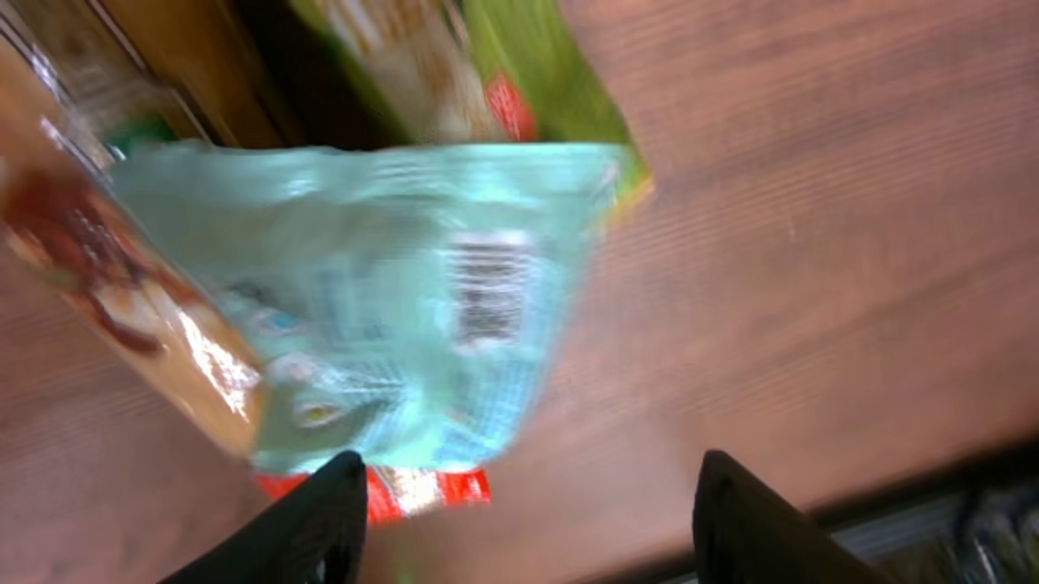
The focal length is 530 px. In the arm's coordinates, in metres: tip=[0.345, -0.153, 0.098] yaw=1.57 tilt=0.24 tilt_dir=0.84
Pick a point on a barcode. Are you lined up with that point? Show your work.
Barcode: pixel (492, 257)
Where the gripper would land: (492, 359)
Error right in the image: about 0.000 m
Error up in the image: about 0.028 m
Image right, in the arm's axes = (cos(yaw), sin(yaw)) = (cos(1.57), sin(1.57)) = (0.001, 1.000)
Image up, in the arm's axes = (-sin(yaw), cos(yaw)) = (-1.000, 0.001)
Move = error right * image right + error up * image up = 0.000 * (0.001, 1.000) + 0.028 * (-1.000, 0.001) = (-0.028, 0.000) m
New position = tip + move = (0.345, -0.153) + (-0.028, 0.000) = (0.317, -0.153) m
Distance to move = sqrt((-0.028)^2 + 0.000^2) = 0.028 m
Lined up (within 0.02 m)? 0.028 >= 0.02, so no
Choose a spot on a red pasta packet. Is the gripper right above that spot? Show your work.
Red pasta packet: pixel (406, 492)
Where the gripper would land: (492, 359)
Error right in the image: about -0.032 m
Error up in the image: about -0.102 m
Image right, in the arm's axes = (cos(yaw), sin(yaw)) = (cos(1.57), sin(1.57)) = (0.001, 1.000)
Image up, in the arm's axes = (-sin(yaw), cos(yaw)) = (-1.000, 0.001)
Move = error right * image right + error up * image up = -0.032 * (0.001, 1.000) + (-0.102) * (-1.000, 0.001) = (0.102, -0.032) m
New position = tip + move = (0.345, -0.153) + (0.102, -0.032) = (0.447, -0.185) m
Distance to move = sqrt(0.102^2 + (-0.032)^2) = 0.107 m
Lined up (within 0.02 m)? 0.107 >= 0.02, so no
